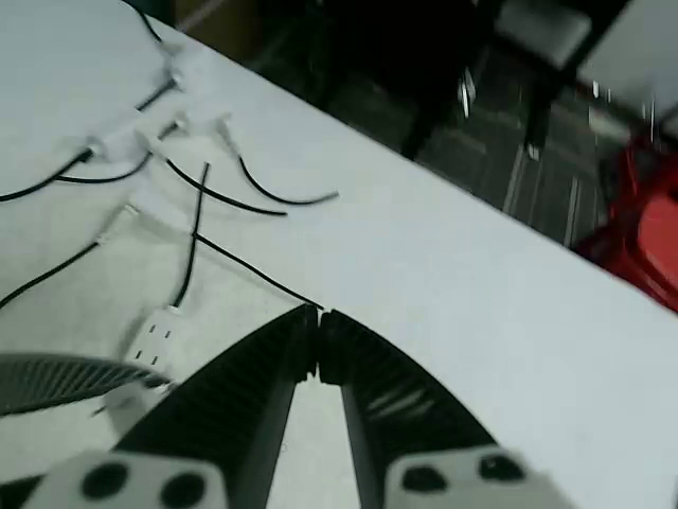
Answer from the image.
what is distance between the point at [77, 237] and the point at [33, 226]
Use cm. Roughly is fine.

Approximately 4 centimeters.

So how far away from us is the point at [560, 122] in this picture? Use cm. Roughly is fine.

Approximately 207 centimeters.

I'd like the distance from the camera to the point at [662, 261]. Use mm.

Approximately 1107 millimeters.

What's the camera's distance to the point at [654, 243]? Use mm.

Approximately 1132 millimeters.

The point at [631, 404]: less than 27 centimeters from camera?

No.

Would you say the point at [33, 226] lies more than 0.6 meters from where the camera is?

No.

